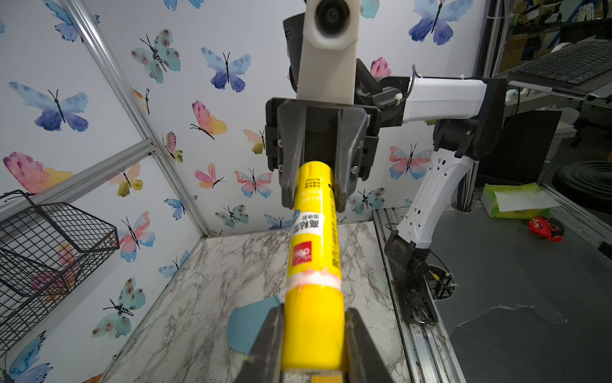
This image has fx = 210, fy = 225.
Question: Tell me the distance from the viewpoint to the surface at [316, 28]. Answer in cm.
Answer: ~13.8 cm

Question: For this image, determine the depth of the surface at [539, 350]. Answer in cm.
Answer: ~40.4 cm

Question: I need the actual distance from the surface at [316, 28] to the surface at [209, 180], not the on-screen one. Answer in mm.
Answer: ~779 mm

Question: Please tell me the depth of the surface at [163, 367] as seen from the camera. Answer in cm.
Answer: ~51.1 cm

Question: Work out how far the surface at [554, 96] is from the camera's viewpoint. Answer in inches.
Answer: ~22.9 in

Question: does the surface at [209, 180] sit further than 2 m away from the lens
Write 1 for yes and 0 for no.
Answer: 0

